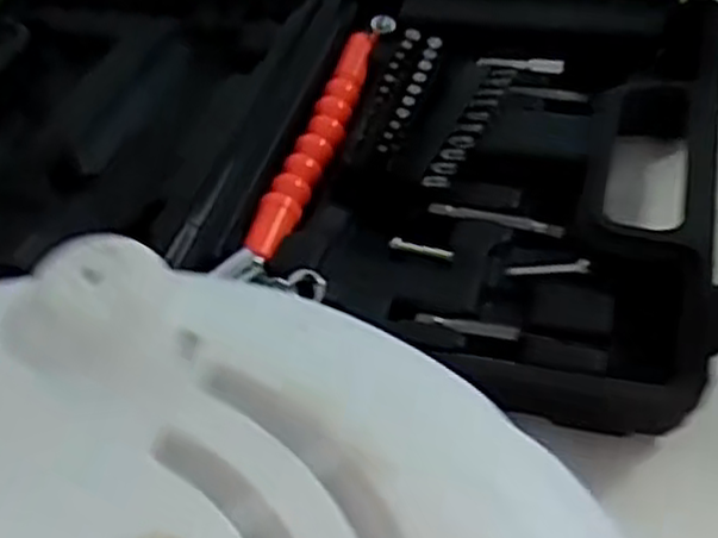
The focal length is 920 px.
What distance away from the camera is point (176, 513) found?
0.450 ft

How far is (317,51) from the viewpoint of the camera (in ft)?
1.288

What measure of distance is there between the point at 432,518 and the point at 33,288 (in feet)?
0.267

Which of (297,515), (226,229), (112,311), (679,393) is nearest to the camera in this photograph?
(297,515)

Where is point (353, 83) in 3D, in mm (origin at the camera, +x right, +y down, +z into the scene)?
(-3, -78, 386)

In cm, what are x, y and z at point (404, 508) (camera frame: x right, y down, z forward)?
(0.7, 3.5, 13.3)

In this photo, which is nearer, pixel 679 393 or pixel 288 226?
pixel 679 393

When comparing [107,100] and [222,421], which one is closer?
[222,421]

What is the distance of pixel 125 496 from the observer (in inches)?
5.49

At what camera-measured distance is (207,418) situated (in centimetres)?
14.7

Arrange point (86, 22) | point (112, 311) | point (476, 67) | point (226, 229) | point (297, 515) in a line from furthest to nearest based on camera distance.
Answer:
point (86, 22)
point (476, 67)
point (226, 229)
point (112, 311)
point (297, 515)

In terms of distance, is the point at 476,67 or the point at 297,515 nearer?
the point at 297,515

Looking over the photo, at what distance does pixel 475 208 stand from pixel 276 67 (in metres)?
0.114

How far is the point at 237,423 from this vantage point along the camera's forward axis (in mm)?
147

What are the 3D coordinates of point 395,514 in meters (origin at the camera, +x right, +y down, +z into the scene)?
(0.005, 0.035, 0.133)

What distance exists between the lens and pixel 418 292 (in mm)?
305

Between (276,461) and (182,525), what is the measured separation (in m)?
0.017

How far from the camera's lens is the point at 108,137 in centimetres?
37.9

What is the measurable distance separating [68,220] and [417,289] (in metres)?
0.130

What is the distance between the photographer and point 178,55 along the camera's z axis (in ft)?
1.384

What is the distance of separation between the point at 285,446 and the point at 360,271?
0.564 feet

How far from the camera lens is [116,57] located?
0.425 m

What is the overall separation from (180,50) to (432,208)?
16.4cm
